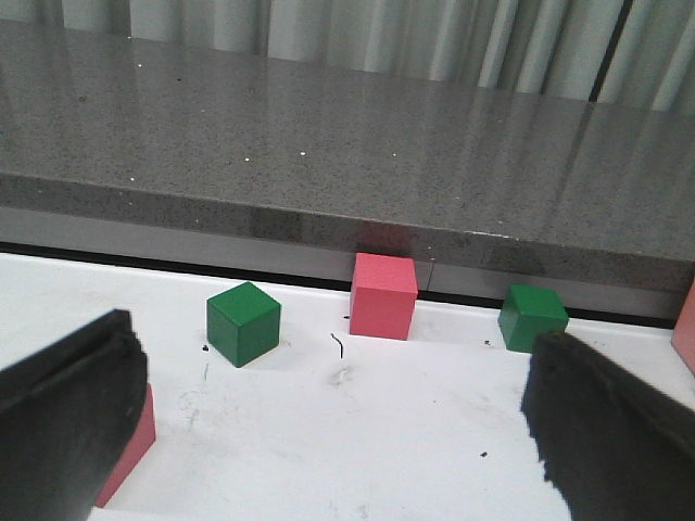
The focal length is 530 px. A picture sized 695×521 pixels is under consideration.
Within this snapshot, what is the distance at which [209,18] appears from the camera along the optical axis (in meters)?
1.082

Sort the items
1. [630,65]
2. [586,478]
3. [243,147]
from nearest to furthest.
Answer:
[586,478]
[243,147]
[630,65]

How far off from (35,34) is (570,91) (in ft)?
3.459

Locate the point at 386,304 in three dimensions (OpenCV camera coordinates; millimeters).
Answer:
(36, 65, 509)

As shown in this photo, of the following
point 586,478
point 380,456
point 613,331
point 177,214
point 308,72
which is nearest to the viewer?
point 586,478

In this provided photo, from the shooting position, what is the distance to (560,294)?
0.586m

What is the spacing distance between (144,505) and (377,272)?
27.3 cm

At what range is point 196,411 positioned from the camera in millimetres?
430

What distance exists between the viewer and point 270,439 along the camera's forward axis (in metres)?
0.416

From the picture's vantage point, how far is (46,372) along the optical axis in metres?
0.072

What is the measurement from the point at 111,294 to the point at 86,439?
1.640ft

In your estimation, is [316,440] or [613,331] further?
[613,331]

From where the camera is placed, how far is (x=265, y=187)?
0.576 metres

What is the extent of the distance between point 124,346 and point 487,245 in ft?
1.640

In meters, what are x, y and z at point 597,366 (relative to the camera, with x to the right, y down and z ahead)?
(0.038, 0.020, 0.082)

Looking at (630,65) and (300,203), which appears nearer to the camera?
(300,203)

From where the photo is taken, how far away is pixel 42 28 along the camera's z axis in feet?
3.426

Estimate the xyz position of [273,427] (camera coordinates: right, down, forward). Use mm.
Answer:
(-60, 152, 425)

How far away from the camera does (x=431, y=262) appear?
1.865ft

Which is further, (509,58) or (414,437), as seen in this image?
(509,58)

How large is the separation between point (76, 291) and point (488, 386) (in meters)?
0.412

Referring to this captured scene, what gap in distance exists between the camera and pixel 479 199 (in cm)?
62.0

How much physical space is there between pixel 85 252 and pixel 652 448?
61.0 centimetres
